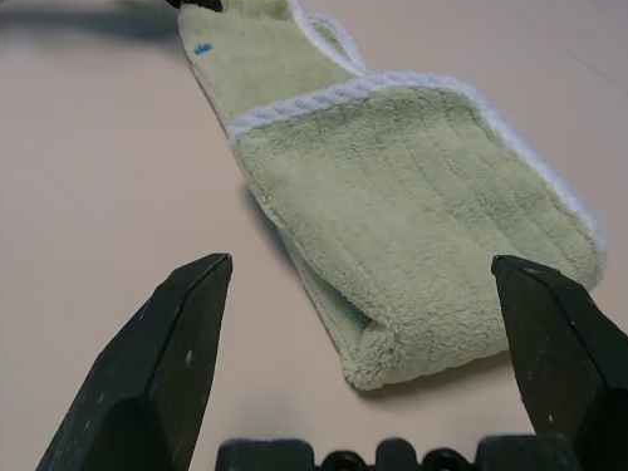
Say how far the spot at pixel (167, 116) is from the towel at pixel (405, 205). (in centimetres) It's about 15.2 centimeters.
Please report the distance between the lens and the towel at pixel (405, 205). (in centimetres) The depth is 21.7 centimeters.
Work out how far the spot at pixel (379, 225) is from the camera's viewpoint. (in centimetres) 19.7 centimeters.
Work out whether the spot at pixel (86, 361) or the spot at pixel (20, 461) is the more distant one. The spot at pixel (86, 361) is further away.
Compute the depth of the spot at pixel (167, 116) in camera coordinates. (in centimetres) About 28.4 centimeters.
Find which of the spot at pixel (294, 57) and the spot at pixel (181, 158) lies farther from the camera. The spot at pixel (294, 57) is further.
